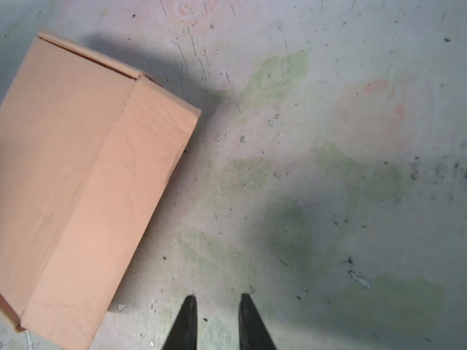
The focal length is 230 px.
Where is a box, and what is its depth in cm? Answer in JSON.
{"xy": [82, 148], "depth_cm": 13.4}
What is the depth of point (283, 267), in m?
0.13
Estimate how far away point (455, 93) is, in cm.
12.4
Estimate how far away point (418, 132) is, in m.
0.13
